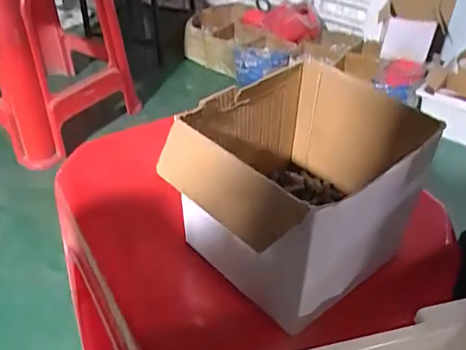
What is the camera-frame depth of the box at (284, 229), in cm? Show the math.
Edge pixels: (440, 120), (269, 316)
Real size across the line of sight ≈ 18.8 cm
Apparent size = sqrt((440 - 269)^2 + (316 - 120)^2) = 260 px
Focal length ≈ 490 px
Depth = focal length * real size / apparent size = 490 * 18.8 / 260 = 35.4 cm
